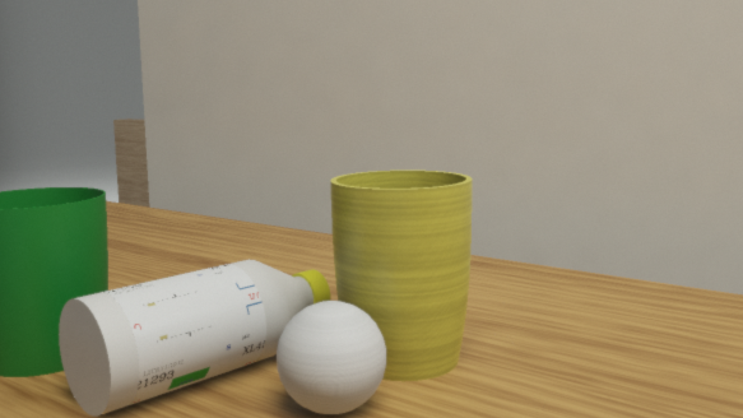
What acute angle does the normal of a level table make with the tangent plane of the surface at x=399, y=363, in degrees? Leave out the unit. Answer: 10
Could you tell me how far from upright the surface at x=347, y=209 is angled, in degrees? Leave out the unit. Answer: 0
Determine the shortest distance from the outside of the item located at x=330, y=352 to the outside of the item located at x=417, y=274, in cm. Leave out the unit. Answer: 1.2
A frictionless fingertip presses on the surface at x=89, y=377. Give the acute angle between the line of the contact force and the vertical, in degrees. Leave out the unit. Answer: 90
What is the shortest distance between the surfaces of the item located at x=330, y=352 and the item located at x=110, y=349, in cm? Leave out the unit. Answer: 3.1
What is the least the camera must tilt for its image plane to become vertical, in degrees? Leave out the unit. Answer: 10
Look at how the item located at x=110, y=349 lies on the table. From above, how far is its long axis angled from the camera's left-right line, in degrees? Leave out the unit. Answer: 45
